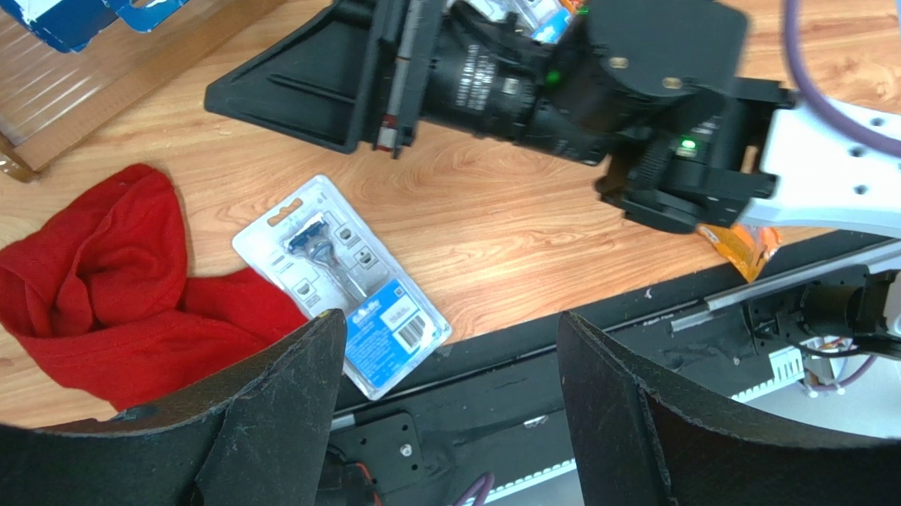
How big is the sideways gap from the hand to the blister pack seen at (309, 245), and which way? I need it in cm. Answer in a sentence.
The lateral move that lines the hand up with the blister pack seen at (309, 245) is 13.2 cm to the left.

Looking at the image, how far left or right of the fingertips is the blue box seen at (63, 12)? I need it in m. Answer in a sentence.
The TCP must translate sideways to align with the blue box seen at (63, 12), by 0.197 m to the left.

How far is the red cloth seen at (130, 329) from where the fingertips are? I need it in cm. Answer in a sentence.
The red cloth seen at (130, 329) lies roughly 32.1 cm from the fingertips.

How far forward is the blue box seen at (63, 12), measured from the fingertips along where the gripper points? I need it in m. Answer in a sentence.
The blue box seen at (63, 12) lies ahead of the gripper tips, along the gripper axis, by 0.168 m.

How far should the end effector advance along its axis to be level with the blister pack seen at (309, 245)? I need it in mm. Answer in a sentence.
The gripper's remaining advance to be level with the blister pack seen at (309, 245) is 208 mm.

